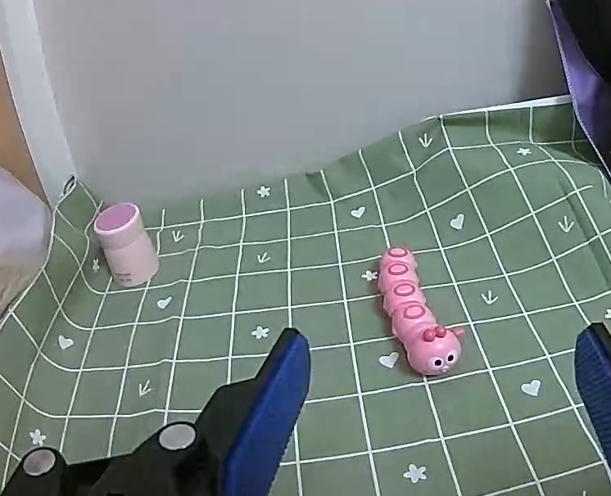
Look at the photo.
### Give a pixel on a green checked tablecloth, and its distance along the optical axis in inches. Answer "missing" if you can't see it.
x=445, y=470, 11.3 inches

### Pixel x=289, y=495 is how far from pixel x=266, y=274?
8.7 inches

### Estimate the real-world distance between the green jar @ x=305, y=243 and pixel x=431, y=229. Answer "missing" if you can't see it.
missing

### Estimate the true distance between pixel x=414, y=214 and pixel x=112, y=324.
12.4 inches

### Give the pixel coordinates of a small pink bottle. Answer "missing" if you can't see it.
x=125, y=245

